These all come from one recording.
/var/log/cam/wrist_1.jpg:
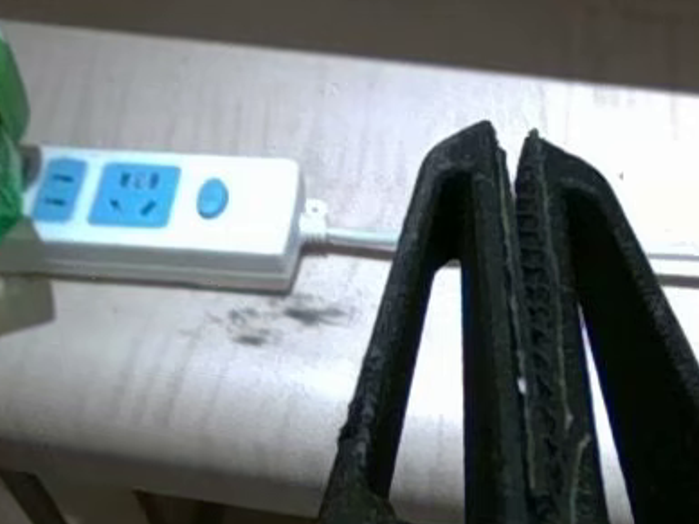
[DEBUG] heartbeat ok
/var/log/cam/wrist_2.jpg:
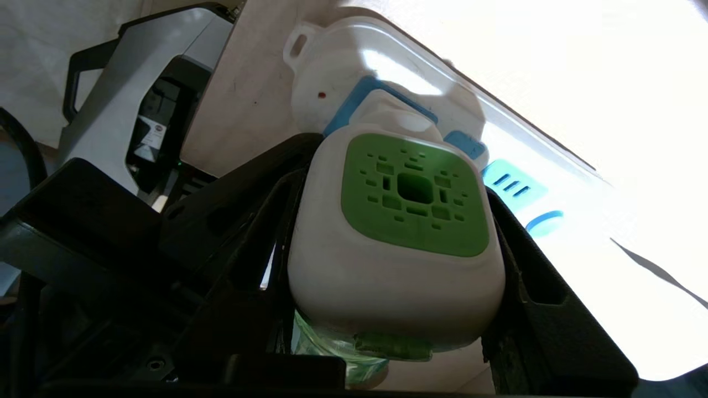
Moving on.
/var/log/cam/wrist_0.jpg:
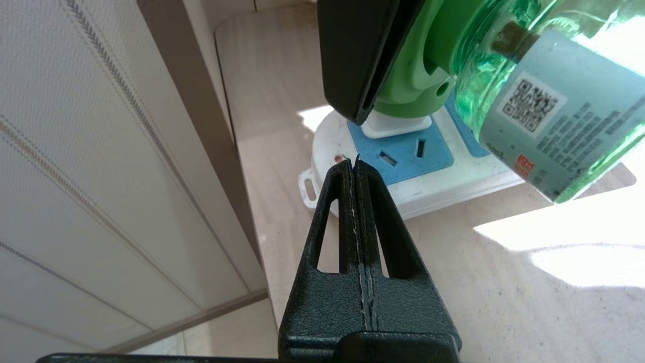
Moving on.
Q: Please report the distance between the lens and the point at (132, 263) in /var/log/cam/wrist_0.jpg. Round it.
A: ~57 centimeters
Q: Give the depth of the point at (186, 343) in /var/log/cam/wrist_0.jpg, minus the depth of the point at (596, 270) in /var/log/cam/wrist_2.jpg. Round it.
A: 59 centimeters
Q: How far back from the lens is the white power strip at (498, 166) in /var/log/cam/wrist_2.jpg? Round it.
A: ~18 centimeters
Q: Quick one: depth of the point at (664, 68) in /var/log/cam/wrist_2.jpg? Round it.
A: ~16 centimeters
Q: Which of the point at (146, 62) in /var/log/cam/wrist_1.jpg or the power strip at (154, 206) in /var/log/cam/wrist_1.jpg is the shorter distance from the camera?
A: the power strip at (154, 206) in /var/log/cam/wrist_1.jpg
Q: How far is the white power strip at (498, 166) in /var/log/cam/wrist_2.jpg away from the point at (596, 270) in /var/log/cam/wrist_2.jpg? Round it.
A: ~11 centimeters
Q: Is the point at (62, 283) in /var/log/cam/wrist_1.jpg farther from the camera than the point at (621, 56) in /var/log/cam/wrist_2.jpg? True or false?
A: true
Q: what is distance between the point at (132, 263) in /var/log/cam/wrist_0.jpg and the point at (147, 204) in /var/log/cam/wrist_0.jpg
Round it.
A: ~15 centimeters
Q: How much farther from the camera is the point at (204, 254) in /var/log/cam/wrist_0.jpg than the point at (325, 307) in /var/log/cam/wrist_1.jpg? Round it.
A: 15 centimeters
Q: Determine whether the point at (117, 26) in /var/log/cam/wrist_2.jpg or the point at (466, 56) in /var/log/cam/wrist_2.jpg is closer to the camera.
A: the point at (466, 56) in /var/log/cam/wrist_2.jpg
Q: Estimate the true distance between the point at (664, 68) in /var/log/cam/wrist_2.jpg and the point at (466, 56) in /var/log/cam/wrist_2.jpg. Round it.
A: ~9 centimeters
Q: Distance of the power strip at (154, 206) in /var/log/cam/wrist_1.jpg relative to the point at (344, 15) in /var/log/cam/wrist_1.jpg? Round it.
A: ~17 centimeters
